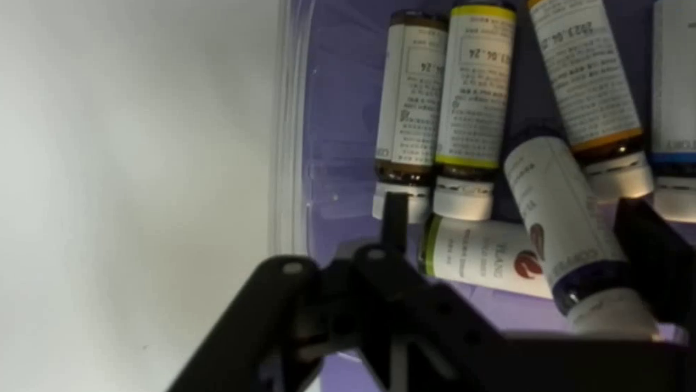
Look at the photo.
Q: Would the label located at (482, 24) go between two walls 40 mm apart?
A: Yes.
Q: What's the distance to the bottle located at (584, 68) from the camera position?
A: 170 mm.
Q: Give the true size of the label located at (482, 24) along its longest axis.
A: 56 mm.
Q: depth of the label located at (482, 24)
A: 178 mm.
